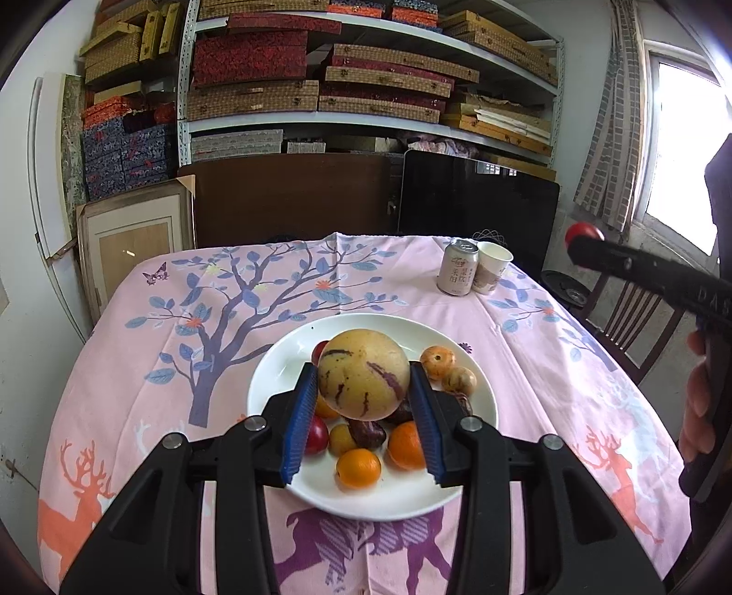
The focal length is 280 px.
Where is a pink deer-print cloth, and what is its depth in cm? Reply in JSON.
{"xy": [176, 346], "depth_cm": 32.6}
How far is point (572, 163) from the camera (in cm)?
112.7
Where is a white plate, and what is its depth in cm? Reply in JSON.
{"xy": [400, 494], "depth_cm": 20.3}
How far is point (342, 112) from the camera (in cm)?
94.1
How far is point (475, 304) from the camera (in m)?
0.47
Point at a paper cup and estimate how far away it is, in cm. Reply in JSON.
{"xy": [494, 256], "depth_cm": 47.6}
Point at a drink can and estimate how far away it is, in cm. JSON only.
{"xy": [456, 275], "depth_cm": 47.1}
